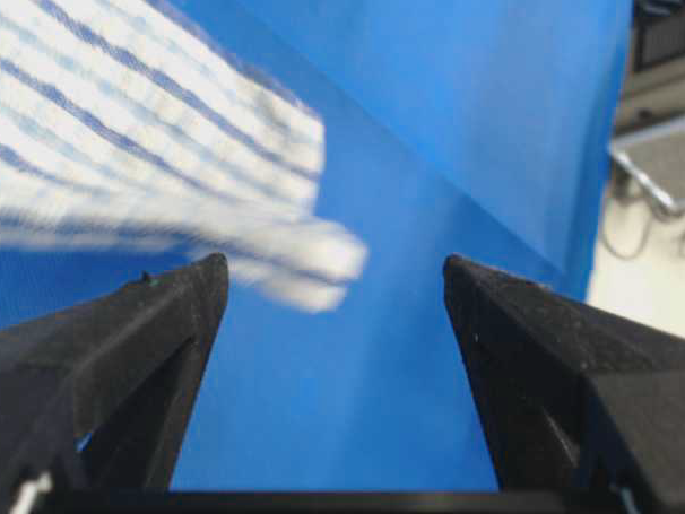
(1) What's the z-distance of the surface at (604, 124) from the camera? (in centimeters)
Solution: Around 46.6 centimeters.
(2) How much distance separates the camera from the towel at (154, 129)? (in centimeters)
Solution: About 24.1 centimeters from the camera.
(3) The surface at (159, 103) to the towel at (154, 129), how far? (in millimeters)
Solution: They're about 10 millimeters apart.
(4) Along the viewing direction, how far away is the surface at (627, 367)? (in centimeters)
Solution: About 9.4 centimeters.
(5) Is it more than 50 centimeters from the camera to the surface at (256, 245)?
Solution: nope
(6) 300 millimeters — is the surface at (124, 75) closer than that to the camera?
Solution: yep
